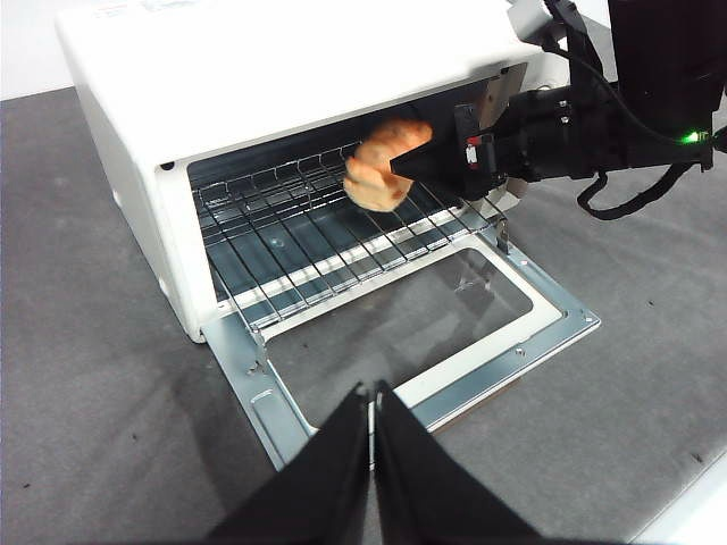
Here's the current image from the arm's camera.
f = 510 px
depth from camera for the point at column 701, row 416 Approx. 43.3 centimetres
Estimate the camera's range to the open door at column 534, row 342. Approx. 41.8 centimetres
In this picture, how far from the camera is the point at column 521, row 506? Approx. 37.2 centimetres
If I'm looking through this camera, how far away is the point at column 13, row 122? Approx. 61.5 centimetres
